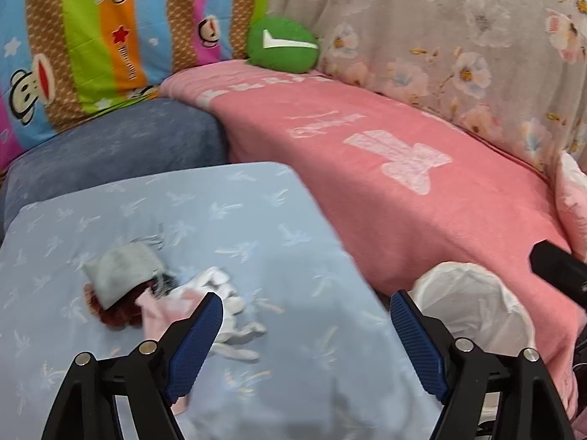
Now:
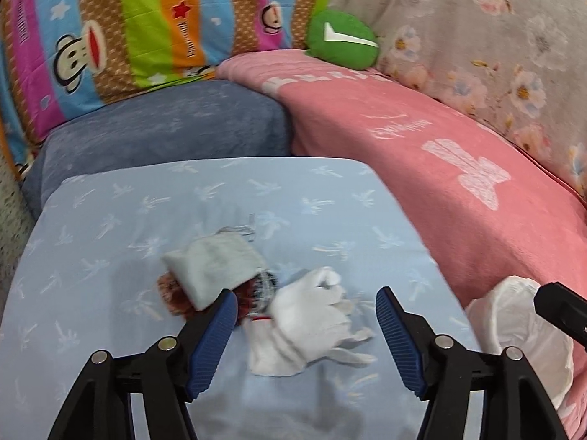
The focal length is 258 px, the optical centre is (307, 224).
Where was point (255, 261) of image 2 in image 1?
[153, 265]
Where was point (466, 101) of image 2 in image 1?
[408, 91]
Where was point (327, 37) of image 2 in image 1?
[265, 44]
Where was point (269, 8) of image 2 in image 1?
[204, 22]
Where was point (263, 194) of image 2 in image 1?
[177, 205]
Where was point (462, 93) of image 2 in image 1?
[403, 84]
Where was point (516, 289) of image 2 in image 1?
[454, 276]
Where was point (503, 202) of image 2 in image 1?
[438, 186]
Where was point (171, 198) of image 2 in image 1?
[101, 216]
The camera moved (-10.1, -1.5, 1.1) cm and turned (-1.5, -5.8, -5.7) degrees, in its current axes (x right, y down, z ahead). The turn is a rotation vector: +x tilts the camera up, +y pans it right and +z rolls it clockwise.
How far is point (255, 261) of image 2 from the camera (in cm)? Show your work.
Same point in image 1: (153, 265)
Lens distortion: too large to triangulate
Estimated depth ≈ 26.9 cm
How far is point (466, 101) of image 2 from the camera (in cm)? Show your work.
Same point in image 1: (408, 91)
Lens distortion: too large to triangulate
Estimated depth ≈ 83.9 cm
